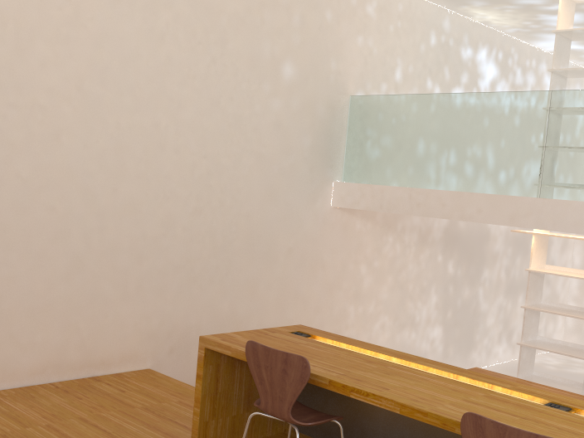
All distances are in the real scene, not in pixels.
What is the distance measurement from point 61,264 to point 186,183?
1.12m

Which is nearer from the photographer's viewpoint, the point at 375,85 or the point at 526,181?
the point at 526,181

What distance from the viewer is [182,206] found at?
531cm

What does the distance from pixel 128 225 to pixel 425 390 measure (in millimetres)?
2639

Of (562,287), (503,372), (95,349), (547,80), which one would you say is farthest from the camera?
(562,287)

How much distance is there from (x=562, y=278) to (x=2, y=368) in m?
8.04

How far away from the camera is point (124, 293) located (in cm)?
502

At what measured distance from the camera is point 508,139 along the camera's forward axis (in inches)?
218

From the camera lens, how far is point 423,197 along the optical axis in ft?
19.3

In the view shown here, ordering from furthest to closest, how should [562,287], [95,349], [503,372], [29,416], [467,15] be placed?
[562,287], [503,372], [467,15], [95,349], [29,416]

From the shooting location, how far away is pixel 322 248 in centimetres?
650

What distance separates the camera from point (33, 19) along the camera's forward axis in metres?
4.36

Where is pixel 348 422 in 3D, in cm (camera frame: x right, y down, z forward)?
(30, 109, 394)

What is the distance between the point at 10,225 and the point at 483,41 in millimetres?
5676

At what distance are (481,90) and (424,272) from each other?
2.14 metres

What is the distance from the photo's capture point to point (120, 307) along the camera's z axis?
16.4 feet

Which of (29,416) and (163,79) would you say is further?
(163,79)

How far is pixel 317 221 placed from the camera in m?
6.42

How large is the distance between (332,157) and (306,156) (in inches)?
13.3

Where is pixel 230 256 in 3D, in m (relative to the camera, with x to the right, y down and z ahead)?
(-0.48, 0.29, 5.71)

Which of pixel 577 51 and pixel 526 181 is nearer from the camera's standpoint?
pixel 526 181

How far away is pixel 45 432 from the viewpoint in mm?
3788

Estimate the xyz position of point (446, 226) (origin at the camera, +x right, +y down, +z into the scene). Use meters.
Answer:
(1.66, 0.08, 7.97)
